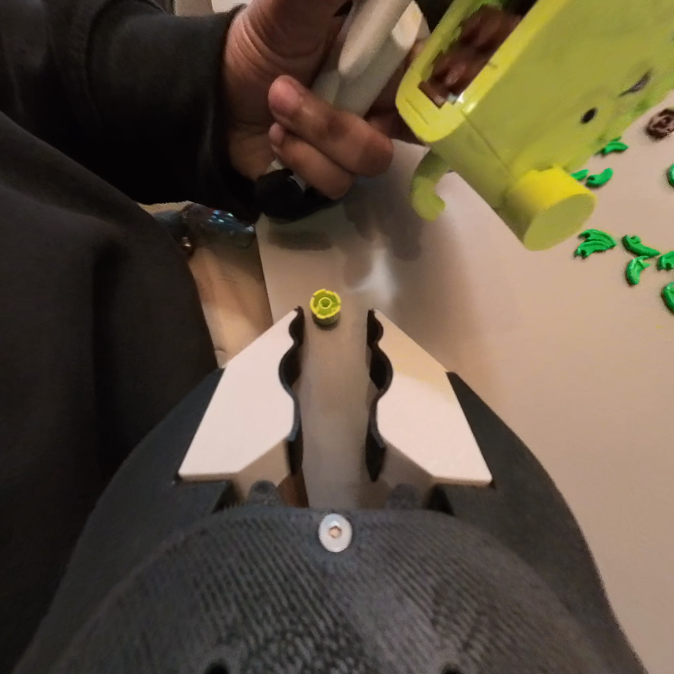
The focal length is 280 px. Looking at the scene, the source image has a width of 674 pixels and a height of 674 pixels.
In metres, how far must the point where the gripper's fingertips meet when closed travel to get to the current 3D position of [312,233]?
0.055

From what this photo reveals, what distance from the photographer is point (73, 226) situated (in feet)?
0.420

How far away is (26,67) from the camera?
0.137m

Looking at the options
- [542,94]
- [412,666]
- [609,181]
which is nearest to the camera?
[412,666]

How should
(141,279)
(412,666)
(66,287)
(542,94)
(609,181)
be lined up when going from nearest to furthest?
(412,666), (542,94), (66,287), (141,279), (609,181)

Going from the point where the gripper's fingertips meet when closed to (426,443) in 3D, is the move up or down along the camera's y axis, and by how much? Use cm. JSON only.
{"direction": "down", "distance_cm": 4.1}

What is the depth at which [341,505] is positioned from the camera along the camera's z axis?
132mm

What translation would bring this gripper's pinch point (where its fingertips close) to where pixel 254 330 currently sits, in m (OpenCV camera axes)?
(-0.053, 0.010, 0.030)

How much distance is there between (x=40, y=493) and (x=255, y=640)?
99mm

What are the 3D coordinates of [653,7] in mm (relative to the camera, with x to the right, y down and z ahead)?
(55, -57, 49)

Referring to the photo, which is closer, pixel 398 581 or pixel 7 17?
pixel 398 581

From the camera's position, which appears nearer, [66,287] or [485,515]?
[485,515]

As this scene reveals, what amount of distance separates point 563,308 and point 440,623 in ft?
0.548

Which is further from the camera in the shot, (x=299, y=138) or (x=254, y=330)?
(x=254, y=330)

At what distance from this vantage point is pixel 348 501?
5.23 inches

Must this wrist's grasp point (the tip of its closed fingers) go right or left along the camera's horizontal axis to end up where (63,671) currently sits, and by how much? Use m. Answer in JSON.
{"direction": "left", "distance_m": 0.035}

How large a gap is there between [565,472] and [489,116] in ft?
0.498

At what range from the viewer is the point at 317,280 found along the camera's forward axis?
0.164 metres

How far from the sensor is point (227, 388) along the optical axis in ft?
0.281

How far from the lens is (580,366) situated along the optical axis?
0.477 ft

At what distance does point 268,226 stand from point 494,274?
137 mm

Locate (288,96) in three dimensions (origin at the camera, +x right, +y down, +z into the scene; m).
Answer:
(-0.019, -0.095, 0.112)

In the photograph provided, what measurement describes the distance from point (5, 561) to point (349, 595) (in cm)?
10.9

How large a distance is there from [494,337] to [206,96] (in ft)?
0.607

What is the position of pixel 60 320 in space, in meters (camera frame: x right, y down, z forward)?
(-0.108, -0.006, 0.110)

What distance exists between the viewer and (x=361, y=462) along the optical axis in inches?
5.40

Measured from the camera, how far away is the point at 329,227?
6.85 inches
